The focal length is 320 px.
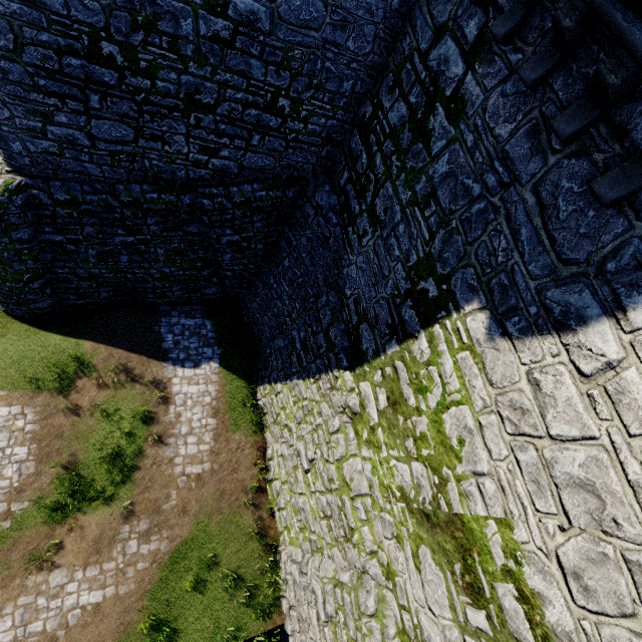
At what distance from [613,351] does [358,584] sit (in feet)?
26.0

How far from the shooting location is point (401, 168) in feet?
22.3

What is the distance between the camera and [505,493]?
482 centimetres

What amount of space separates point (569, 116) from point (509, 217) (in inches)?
50.4

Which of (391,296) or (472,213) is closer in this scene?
(472,213)

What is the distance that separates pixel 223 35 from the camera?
20.6 feet

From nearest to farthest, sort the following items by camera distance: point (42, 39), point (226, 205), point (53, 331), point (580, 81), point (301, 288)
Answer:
1. point (580, 81)
2. point (42, 39)
3. point (226, 205)
4. point (301, 288)
5. point (53, 331)

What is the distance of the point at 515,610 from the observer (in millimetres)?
4711

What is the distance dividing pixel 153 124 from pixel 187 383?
27.5ft

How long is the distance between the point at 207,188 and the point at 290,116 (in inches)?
124

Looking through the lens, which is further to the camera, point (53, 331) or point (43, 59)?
point (53, 331)

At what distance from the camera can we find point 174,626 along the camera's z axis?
30.7 ft

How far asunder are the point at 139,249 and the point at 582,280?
37.5 ft

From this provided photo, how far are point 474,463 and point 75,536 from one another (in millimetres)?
11373

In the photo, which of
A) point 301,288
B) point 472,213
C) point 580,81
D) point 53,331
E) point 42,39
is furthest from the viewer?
point 53,331

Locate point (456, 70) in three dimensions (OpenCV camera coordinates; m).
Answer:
(2.33, -4.29, 5.50)

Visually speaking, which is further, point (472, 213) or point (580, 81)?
point (472, 213)

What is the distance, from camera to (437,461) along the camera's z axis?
19.7 feet

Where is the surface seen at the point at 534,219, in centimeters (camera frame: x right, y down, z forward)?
(291, -139, 438)

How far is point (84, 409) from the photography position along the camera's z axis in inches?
427

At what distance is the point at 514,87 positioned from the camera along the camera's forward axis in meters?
4.61

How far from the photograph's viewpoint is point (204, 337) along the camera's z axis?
13.1m

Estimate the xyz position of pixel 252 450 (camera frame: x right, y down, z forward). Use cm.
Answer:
(-257, 487, 1202)
